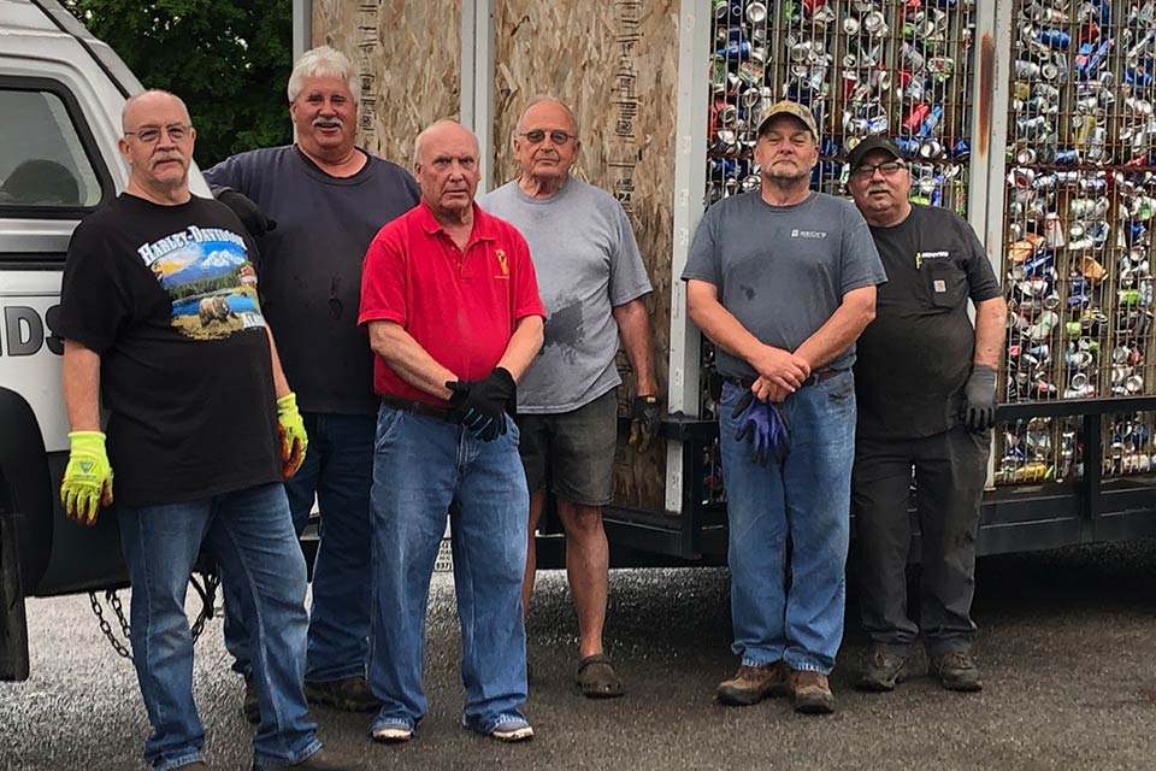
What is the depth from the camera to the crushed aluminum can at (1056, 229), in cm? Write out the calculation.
Edge pixels: (1049, 213), (1057, 248)
Physical span parallel to the image plane ≈ 14.9 cm
Apparent span = √((1057 − 1049)² + (248 − 213)²) = 36 px
Focal length ≈ 1820 px
Depth = focal length × physical span ÷ apparent span = 1820 × 14.9 ÷ 36 = 753.3 cm
